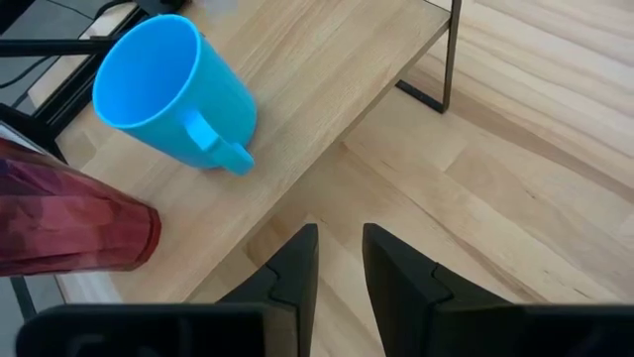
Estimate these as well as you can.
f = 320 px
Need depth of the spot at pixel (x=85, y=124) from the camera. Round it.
Judging by eye, the spot at pixel (x=85, y=124) is 57 cm from the camera.
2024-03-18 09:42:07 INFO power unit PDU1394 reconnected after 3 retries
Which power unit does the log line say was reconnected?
The log line says PDU1394 was reconnected.
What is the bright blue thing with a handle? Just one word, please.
Mug
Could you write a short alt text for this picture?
A robot gripper points down at a wooden surface beside a raised wooden shelf holding a blue mug and a dark red object.
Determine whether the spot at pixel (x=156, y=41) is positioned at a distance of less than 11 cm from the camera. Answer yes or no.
No.
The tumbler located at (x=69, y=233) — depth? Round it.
The distance between the lens and the tumbler located at (x=69, y=233) is 21 cm.
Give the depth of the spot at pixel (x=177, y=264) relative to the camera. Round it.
In camera coordinates, the spot at pixel (x=177, y=264) has a depth of 26 cm.
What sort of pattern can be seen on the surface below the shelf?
It has a light wood grain with planks joined together.
